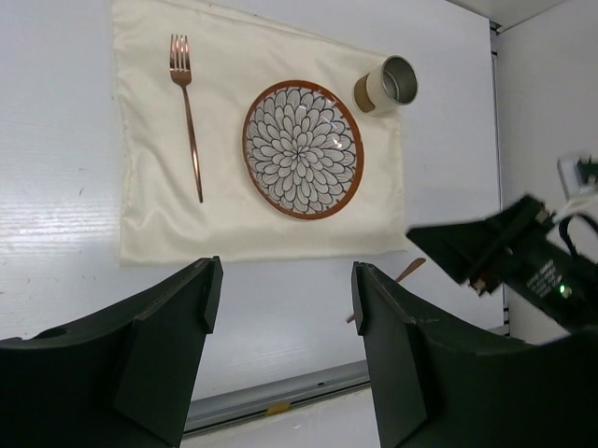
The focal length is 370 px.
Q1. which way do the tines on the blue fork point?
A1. The fork is copper-coloured, not blue, and its tines point toward the top of the image.

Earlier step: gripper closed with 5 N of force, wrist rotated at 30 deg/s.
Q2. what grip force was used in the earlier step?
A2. 5 N

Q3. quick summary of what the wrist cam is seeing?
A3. A place setting on a white table, with a petal-patterned plate, a fork and a cup on a cream cloth, dark gripper fingers in the foreground and a blurry black robot arm at the right.

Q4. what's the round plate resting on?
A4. the cream cloth

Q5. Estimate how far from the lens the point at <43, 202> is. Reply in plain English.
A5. About 15.8 inches.

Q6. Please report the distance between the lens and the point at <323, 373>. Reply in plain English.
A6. Somewhere near 22.7 inches.

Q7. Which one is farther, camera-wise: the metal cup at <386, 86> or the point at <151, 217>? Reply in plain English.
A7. It would be the metal cup at <386, 86>.

